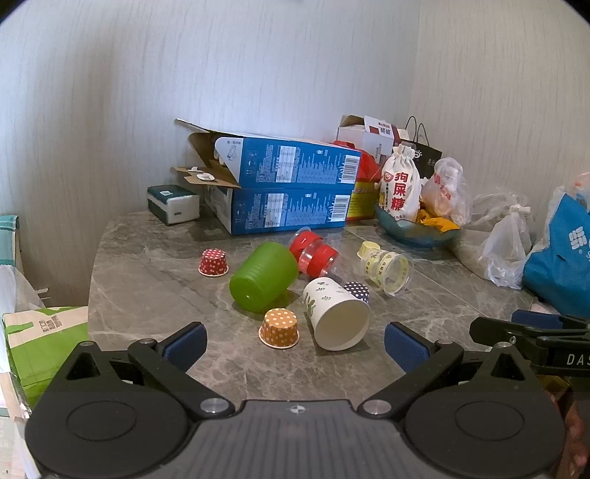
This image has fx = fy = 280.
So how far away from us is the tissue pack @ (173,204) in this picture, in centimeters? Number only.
56.6
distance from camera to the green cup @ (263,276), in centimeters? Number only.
34.8
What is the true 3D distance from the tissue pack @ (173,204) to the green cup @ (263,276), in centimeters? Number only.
35.1
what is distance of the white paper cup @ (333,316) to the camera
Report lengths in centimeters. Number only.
29.4
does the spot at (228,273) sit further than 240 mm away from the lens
yes
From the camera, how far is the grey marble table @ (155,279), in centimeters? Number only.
39.2
